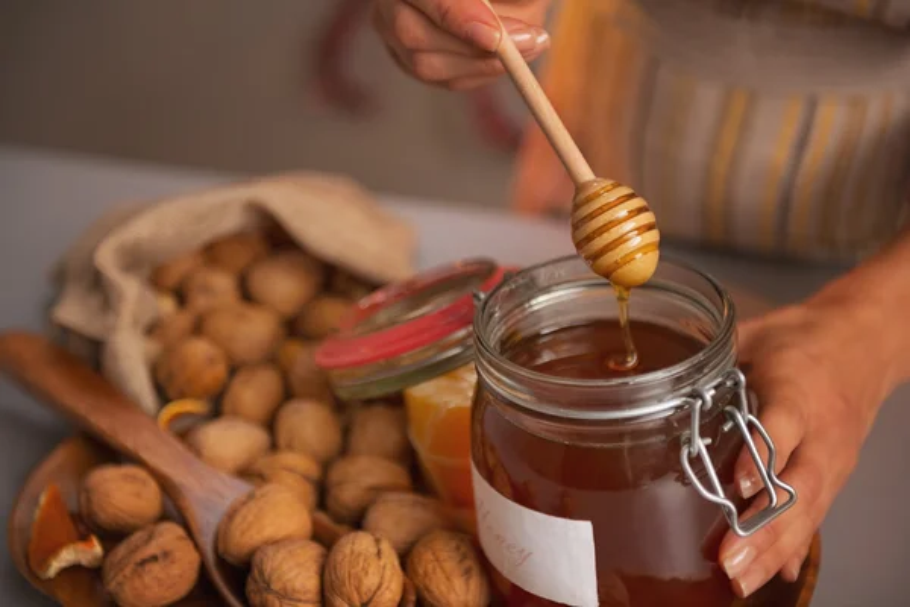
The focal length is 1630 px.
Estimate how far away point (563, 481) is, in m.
0.567
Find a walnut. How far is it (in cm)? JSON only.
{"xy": [261, 522], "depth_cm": 64.1}
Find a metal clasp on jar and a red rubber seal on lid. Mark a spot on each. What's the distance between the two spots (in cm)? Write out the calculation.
Metal clasp on jar: at (743, 428), depth ≈ 55.5 cm
Red rubber seal on lid: at (410, 317), depth ≈ 68.2 cm
Gap across the image ≈ 12.3 cm
Depth gap = 68.2 − 55.5 = 12.7 cm
Distance = √(gap across the image² + depth gap²) = √(12.3² + 12.7²) = 17.7 cm
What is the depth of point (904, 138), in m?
0.843
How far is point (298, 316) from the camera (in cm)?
80.2
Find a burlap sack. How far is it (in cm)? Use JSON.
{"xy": [193, 225], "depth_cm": 79.1}
